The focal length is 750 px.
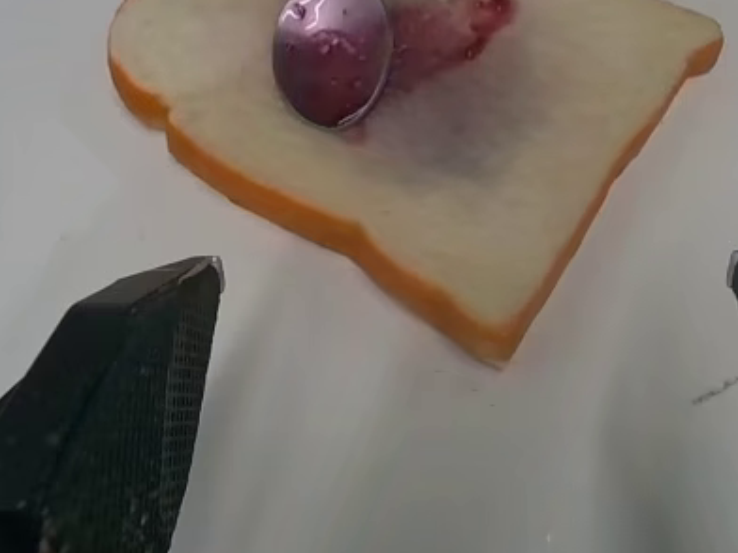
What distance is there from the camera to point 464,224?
153 mm

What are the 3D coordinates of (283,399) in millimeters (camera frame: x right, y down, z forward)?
(-16, 23, 146)

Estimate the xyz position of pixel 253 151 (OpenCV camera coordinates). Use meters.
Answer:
(-0.026, -0.028, 0.167)

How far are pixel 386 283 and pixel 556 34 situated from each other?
7.9 centimetres

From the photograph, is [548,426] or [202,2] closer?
[548,426]

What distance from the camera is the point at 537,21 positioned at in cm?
18.1

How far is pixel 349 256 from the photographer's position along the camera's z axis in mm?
160

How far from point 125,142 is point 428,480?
108mm

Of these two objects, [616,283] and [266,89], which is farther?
[266,89]

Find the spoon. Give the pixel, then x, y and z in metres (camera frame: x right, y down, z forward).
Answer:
[324,21], at (-0.010, -0.058, 0.167)

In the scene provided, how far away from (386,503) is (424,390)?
0.072 ft

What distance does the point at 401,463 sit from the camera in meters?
0.138

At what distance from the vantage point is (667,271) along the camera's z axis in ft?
0.502

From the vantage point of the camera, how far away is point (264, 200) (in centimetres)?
16.4

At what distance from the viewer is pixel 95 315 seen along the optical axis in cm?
7.8

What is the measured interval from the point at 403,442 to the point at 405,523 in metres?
0.014

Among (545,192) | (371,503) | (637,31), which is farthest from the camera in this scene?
(637,31)

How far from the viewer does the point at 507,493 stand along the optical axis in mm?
134
